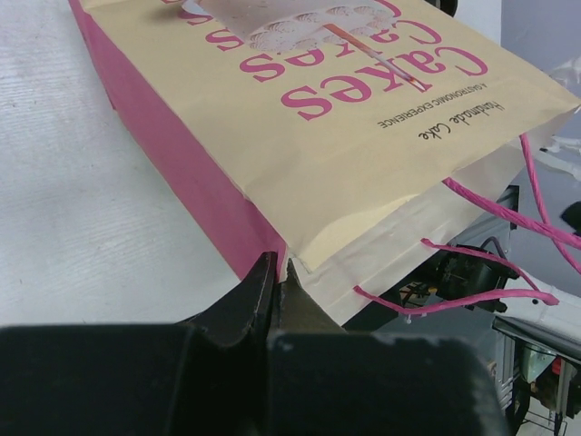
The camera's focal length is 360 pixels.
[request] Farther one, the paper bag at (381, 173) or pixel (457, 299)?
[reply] pixel (457, 299)
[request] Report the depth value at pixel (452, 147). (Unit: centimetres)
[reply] 14.6 cm
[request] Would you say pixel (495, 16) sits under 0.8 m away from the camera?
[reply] yep
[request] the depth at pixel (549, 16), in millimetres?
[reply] 581 mm
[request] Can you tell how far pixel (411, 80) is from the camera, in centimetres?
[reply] 17.5 cm
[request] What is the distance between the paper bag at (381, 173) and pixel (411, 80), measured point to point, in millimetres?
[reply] 70 mm
